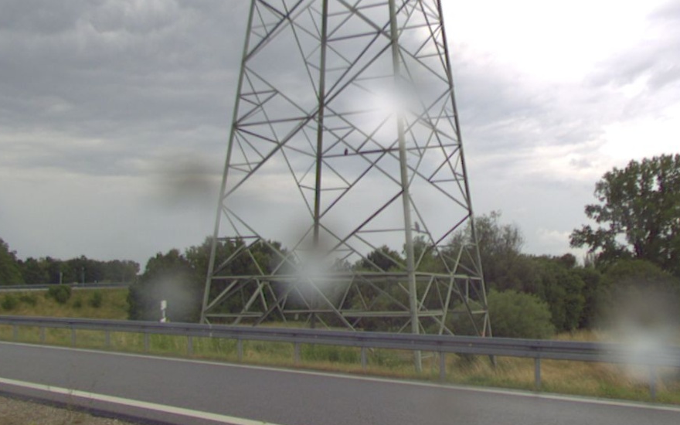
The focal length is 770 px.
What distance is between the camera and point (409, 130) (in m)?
31.2

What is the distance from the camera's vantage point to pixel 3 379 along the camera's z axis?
13.3 metres

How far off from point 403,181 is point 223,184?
8.31 meters

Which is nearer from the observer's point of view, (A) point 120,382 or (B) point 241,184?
(A) point 120,382

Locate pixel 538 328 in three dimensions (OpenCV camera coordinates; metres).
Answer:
(13.45, 7.60, 51.10)

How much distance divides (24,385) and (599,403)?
871 centimetres

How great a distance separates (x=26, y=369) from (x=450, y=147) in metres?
26.2

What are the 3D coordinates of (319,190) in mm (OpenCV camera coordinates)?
(-1067, -1139, 40978)

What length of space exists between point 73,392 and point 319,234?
30035mm

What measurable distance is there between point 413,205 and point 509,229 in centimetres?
3265

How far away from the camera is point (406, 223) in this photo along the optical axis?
29.2 m

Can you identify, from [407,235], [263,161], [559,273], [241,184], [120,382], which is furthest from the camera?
[559,273]

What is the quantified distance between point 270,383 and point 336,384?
3.72 feet

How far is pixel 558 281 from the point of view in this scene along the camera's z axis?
7795 cm

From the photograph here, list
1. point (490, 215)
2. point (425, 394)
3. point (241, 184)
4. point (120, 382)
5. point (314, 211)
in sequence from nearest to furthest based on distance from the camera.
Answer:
1. point (425, 394)
2. point (120, 382)
3. point (241, 184)
4. point (314, 211)
5. point (490, 215)

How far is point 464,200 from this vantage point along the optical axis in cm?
3655

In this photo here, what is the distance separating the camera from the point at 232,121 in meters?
34.0

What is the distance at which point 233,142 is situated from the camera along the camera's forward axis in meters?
33.8

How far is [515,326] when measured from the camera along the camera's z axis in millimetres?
52398

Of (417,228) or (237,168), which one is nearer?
(417,228)

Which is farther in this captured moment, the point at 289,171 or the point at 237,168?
the point at 289,171

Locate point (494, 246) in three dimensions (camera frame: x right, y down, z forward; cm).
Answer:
(1233, 265, 6075)

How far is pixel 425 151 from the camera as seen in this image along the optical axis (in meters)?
32.4
